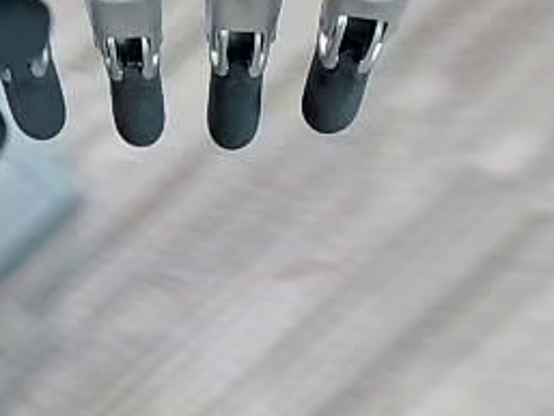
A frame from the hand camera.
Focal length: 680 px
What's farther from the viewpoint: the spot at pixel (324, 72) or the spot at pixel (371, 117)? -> The spot at pixel (371, 117)
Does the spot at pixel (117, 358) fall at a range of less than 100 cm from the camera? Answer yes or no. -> Yes
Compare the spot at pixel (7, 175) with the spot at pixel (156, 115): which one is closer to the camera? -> The spot at pixel (156, 115)
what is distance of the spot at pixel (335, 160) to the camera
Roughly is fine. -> ~67 cm
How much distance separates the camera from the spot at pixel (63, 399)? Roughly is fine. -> ~60 cm
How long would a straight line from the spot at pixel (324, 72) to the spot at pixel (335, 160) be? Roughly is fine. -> ~51 cm
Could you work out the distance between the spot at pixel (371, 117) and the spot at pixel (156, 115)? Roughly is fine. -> ~51 cm
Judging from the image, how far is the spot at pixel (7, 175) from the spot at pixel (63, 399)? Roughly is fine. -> ~21 cm
